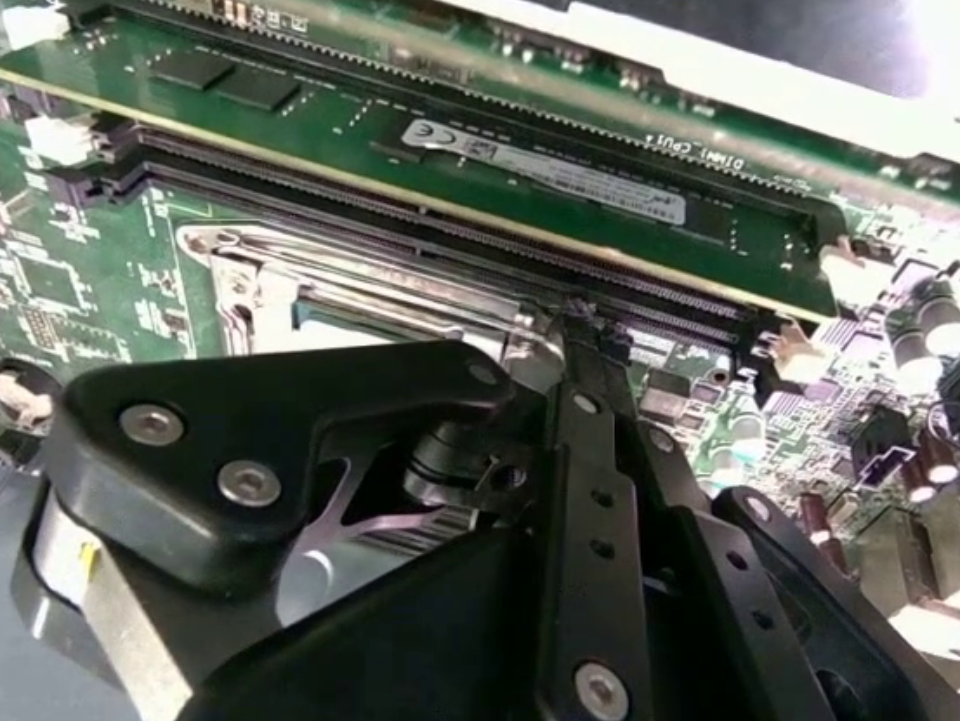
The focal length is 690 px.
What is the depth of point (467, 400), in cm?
10.7
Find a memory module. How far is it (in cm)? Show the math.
Location: (549, 178)
Edges: (63, 40), (818, 264)
Apparent span = √((818 - 63)² + (264 - 40)²) = 788 px
Actual span ≈ 12.9 cm
Distance from the camera = focal length · actual span / apparent span = 690 · 12.9 / 788 = 11.3 cm
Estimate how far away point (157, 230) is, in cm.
16.1
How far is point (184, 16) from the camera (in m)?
0.122
